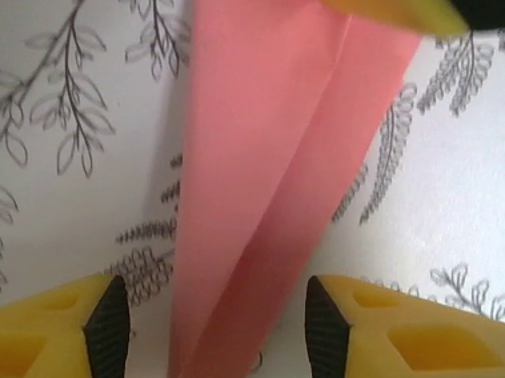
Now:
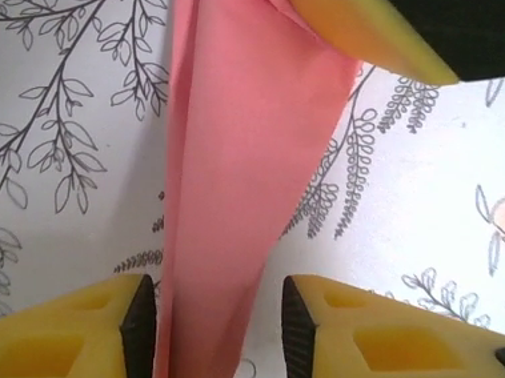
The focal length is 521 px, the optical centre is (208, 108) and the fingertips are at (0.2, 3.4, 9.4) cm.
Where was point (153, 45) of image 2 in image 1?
out of view
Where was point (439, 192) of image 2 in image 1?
[478, 182]
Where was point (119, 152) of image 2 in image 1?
[130, 112]
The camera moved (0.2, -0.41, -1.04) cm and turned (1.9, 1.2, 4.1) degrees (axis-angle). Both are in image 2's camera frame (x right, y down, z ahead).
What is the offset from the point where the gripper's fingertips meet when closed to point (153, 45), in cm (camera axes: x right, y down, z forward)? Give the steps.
Match in image 1: out of view, so can't triangulate
Depth ~ 11.4 cm
Right of the camera = (x - centre x) * depth / focal length = (153 - 208) * 11.4 / 521 = -1.2 cm
Down from the camera = (y - centre y) * depth / focal length = (45 - 108) * 11.4 / 521 = -1.4 cm
From the fingertips = (right, down, depth) - fingertips = (-1.2, -1.4, 11.4) - (0.2, 3.4, 9.4) = (-1.4, -4.8, 2.0) cm
Would the fingertips close on that exact spot? no
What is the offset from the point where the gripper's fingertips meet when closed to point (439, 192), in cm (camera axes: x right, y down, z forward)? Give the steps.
Match in image 1: (478, 182)
Lens distortion: small
Without the rotation = (478, 182) rotated by (-1.9, -1.2, -4.1) degrees = (471, 180)
Disparity in x = 471 - 439 = 32 px
Pixels from centre = 471 - 208 = 263 px
Depth = (focal length * move right - pixels from centre * move ahead) / disparity = (521 * 0.2 - 263 * (-1.04)) / 32 = (104.2 - (-273.52)) / 32 = 377.72 / 32 = 11.8 cm
Right of the camera = (x - centre x) * depth / focal length = (439 - 208) * 11.8 / 521 = 5.2 cm
Down from the camera = (y - centre y) * depth / focal length = (192 - 108) * 11.8 / 521 = 1.9 cm
From the fingertips = (right, down, depth) - fingertips = (5.2, 1.9, 11.8) - (0.2, 3.4, 9.4) = (5.0, -1.5, 2.4) cm
Would the fingertips close on that exact spot? no
